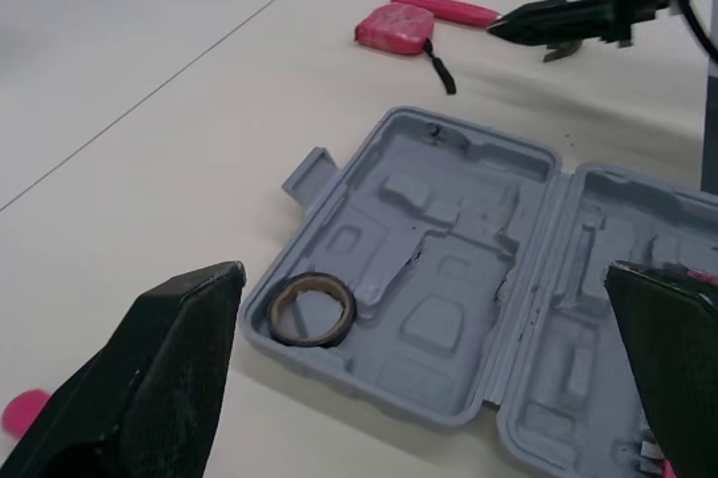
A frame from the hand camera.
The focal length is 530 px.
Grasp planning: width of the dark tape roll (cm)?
about 4.3 cm
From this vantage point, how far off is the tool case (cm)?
about 29.7 cm
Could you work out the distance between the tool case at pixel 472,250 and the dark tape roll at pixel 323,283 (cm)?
about 8.7 cm
